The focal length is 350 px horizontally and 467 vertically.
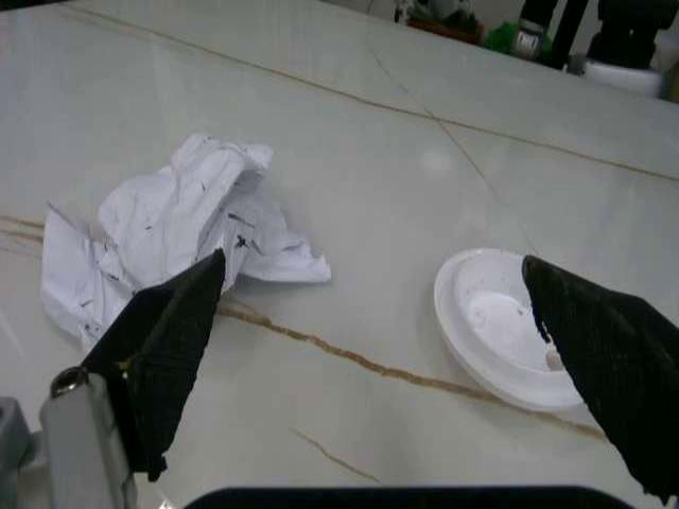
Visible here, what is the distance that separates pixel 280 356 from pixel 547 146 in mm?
343

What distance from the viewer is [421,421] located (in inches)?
6.79

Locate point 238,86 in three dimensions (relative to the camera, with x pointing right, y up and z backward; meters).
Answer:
(-0.120, 0.159, -0.417)

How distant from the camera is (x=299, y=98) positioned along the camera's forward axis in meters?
0.405

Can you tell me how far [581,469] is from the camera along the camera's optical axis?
6.36 inches

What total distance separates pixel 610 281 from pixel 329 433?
0.220 m

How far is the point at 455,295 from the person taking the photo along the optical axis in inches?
7.77

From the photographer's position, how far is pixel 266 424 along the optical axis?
16.7 cm

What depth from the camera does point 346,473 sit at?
6.12 inches

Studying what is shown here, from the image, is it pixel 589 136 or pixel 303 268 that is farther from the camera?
pixel 589 136

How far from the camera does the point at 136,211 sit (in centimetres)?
19.0

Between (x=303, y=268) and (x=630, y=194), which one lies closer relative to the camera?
(x=303, y=268)

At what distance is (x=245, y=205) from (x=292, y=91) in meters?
0.236

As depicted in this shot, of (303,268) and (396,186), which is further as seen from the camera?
(396,186)

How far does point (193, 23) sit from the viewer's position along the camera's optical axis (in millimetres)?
565

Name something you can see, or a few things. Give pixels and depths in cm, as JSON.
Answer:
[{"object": "tissue", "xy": [181, 244], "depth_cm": 17.4}, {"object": "disc", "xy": [499, 323], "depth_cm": 20.6}]

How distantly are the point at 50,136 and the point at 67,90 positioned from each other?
88 millimetres

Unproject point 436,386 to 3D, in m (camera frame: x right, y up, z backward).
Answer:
(0.054, -0.051, -0.185)
